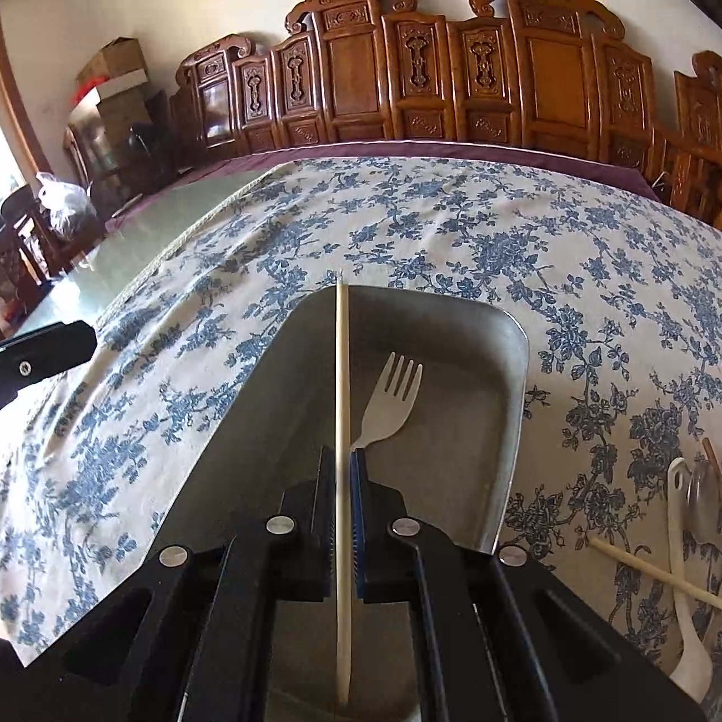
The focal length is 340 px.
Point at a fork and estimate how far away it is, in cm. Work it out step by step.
Location: (391, 402)
Edge pixels: (374, 442), (409, 359)
Span in the image = √((409 − 374)² + (442 − 359)²) = 90 px
Real span ≈ 5.2 cm
Depth = focal length × real span ÷ span in the image = 340 × 5.2 ÷ 90 = 19.6 cm
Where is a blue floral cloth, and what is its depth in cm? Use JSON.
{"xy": [632, 299], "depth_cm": 20.8}
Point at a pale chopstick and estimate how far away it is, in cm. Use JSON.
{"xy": [601, 545], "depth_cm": 11.8}
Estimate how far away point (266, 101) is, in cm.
106.4
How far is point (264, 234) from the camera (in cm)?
36.7
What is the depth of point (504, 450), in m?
0.160
